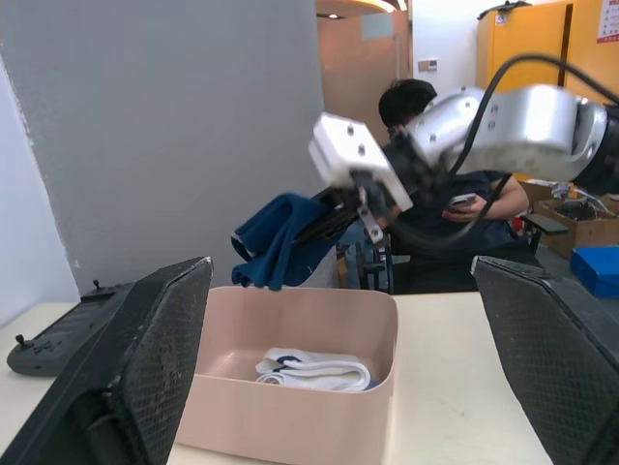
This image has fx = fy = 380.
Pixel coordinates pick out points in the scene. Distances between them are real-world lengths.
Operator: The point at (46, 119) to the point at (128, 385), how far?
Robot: 0.841m
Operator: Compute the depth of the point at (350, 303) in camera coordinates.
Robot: 0.435m
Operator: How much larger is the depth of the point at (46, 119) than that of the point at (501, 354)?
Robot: 0.625m
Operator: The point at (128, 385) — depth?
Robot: 0.058m
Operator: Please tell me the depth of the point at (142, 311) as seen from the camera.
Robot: 0.068m
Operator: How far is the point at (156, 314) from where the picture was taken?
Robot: 0.068m
